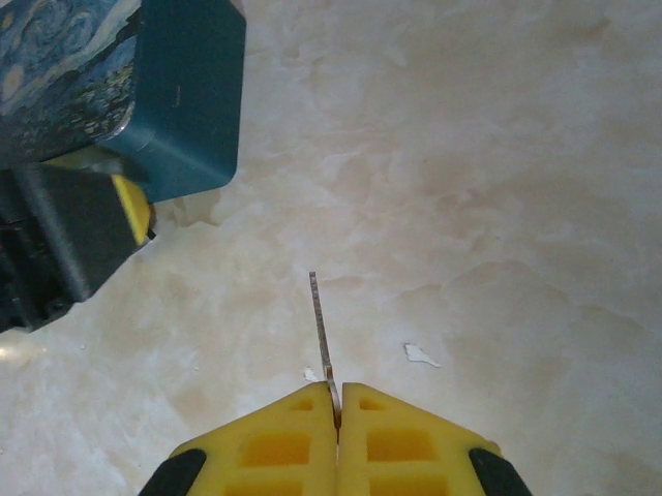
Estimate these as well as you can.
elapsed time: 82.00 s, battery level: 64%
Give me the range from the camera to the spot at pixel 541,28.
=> 17.7 centimetres.
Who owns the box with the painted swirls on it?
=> The photo can't tell.
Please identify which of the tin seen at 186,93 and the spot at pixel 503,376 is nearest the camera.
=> The spot at pixel 503,376.
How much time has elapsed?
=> The elapsed time is 82.00 s.
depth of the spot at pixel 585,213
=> 15.4 centimetres.
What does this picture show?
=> Yellow gripper jaws hold a thin, narrow strip above a pale marbled surface, with a teal box with a swirling painted design and a black and yellow object at the left.
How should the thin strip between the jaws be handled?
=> Grip it gently but firmly so it doesn't bend or slip.
